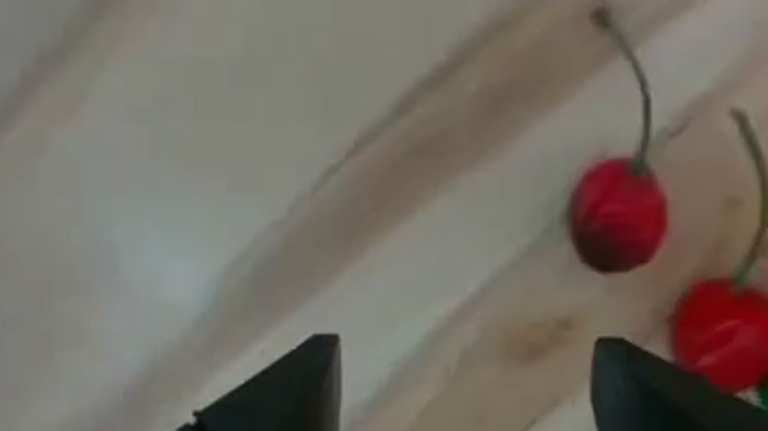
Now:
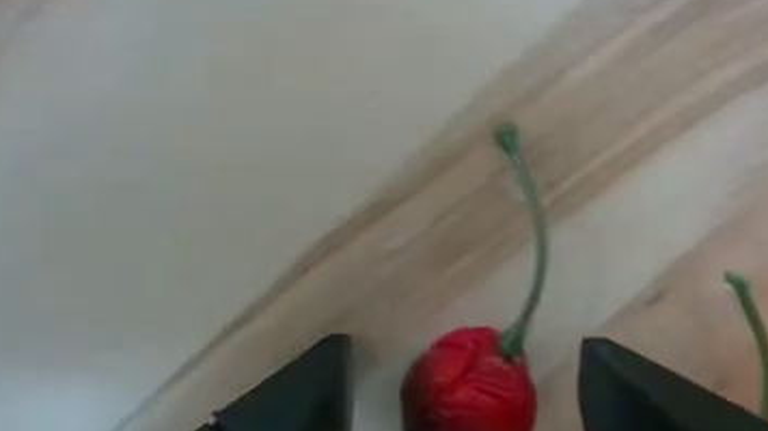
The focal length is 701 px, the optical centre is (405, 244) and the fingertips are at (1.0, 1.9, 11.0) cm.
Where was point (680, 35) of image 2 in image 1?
out of view
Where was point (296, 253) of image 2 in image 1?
[400, 96]
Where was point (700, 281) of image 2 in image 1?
[715, 115]
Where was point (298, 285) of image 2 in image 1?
[401, 122]
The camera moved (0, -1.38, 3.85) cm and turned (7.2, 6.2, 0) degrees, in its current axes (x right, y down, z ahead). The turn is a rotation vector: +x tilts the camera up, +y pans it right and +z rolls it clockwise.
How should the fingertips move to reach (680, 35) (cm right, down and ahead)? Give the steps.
Same point in image 1: out of view, so can't triangulate
Depth ≈ 10.2 cm
Right of the camera = (x - centre x) * depth / focal length = (680 - 405) * 10.2 / 701 = 4.0 cm
Down from the camera = (y - centre y) * depth / focal length = (35 - 244) * 10.2 / 701 = -3.0 cm
From the fingertips = (right, down, depth) - fingertips = (4.0, -3.0, 10.2) - (1.0, 1.9, 11.0) = (3.0, -4.9, -0.8) cm
Between the fingers? no
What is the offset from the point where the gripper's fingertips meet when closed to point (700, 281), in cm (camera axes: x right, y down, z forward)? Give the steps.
Same point in image 1: (715, 115)
Lens distortion: small
With the camera's turn undone = (715, 115) rotated by (-7.2, -6.2, 0) degrees = (624, 208)
Shift in x = 624 - 700 = -76 px
Pixels from centre = 624 - 405 = 219 px
Depth = (focal length * move right - pixels from centre * move ahead) / shift = (701 * 0 - 219 * 3.85) / (-76) = (0 - 843.15) / (-76) = -843.15 / (-76) = 11.1 cm
Right of the camera = (x - centre x) * depth / focal length = (700 - 405) * 11.1 / 701 = 4.7 cm
Down from the camera = (y - centre y) * depth / focal length = (281 - 244) * 11.1 / 701 = 0.6 cm
From the fingertips = (right, down, depth) - fingertips = (4.7, 0.6, 11.1) - (1.0, 1.9, 11.0) = (3.7, -1.3, 0.1) cm
Between the fingers? maybe
